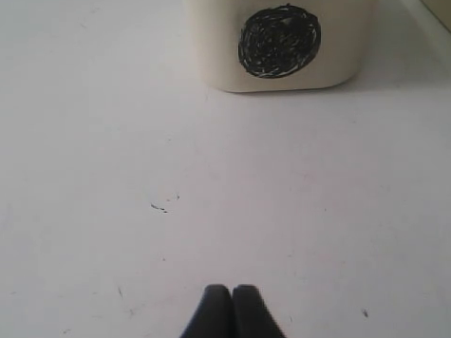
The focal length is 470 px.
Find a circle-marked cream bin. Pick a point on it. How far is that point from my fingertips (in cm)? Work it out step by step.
Where the fingertips would meet: at (230, 319), depth ≈ 12.0 cm
Circle-marked cream bin: at (275, 40), depth ≈ 38.3 cm
Forward = object depth − fingertip depth = 38.3 − 12.0 = 26.3 cm
Right of the fingertips ≈ 4.0 cm
Down from the fingertips ≈ -15.8 cm
Distance = √(forward² + right² + down²) = √(26.3² + 4.0² + (-15.8)²) = 30.9 cm
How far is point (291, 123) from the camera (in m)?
0.393
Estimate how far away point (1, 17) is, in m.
0.577
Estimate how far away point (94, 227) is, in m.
0.312
